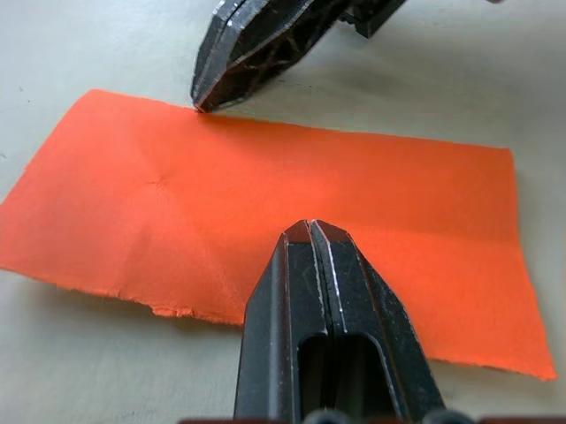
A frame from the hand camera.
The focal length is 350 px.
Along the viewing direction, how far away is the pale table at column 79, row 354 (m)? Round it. 0.08 m
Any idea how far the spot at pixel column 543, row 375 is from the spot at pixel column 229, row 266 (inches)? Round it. 3 in
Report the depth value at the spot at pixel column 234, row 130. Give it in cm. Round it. 12 cm
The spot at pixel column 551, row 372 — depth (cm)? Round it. 8 cm
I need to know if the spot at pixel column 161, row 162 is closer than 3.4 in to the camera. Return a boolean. false
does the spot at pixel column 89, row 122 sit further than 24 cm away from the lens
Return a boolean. false
